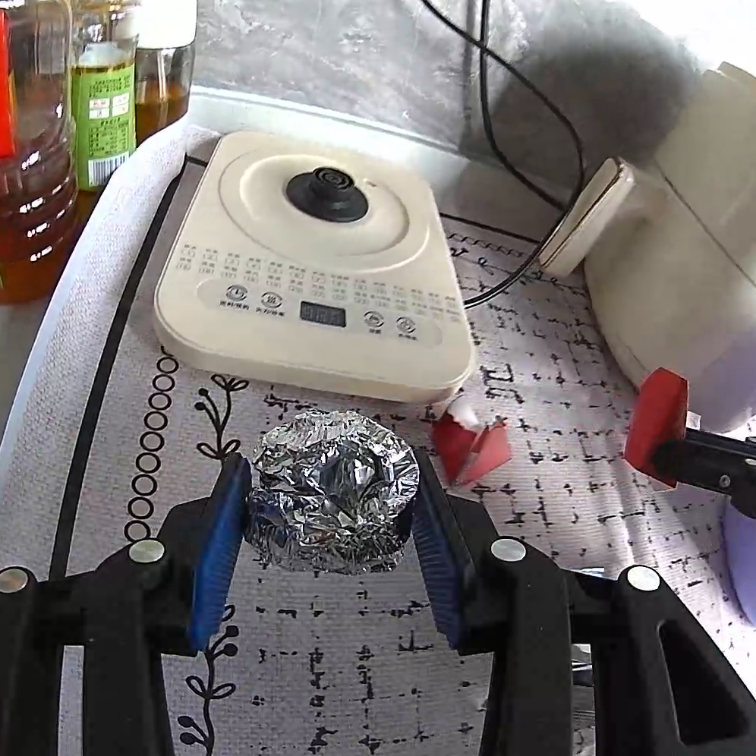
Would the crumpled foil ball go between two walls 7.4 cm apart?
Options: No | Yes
Yes
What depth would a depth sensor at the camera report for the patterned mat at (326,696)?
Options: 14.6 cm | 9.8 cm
14.6 cm
